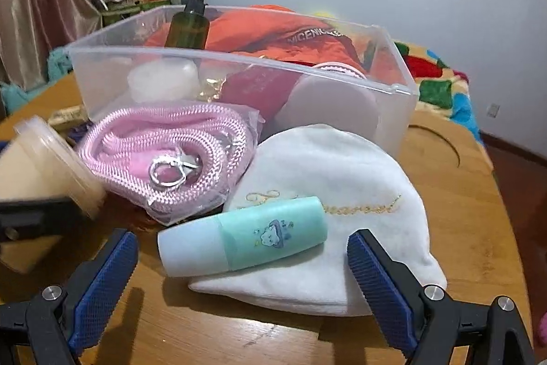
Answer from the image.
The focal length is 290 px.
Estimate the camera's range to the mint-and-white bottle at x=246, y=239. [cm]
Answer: 11.4 centimeters
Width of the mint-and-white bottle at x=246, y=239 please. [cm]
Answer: 2.6 centimeters
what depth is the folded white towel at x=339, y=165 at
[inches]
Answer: 5.2 inches
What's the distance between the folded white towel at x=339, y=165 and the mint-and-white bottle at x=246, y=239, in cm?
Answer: 5.7 centimeters
